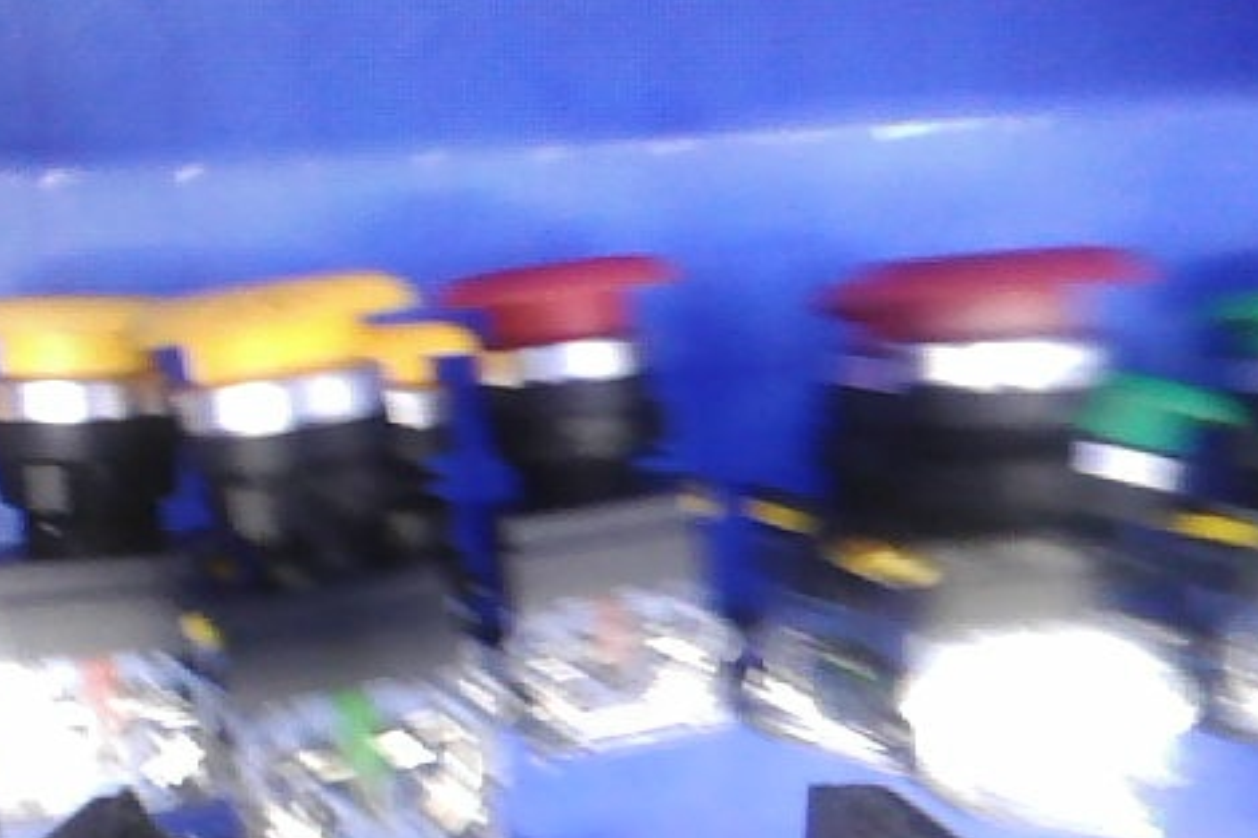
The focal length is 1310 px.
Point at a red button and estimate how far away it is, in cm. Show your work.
Location: (563, 301)
Edge pixels: (556, 264), (565, 341)
Span in pixels = sqrt((565 - 556)**2 + (341 - 264)**2) = 78 px
Physical span ~ 1.2 cm
Distance from the camera = focal length * physical span / span in pixels = 1310 * 1.2 / 78 = 20.2 cm
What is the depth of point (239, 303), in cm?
17.3
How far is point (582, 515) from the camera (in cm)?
20.6
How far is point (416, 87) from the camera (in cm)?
23.0
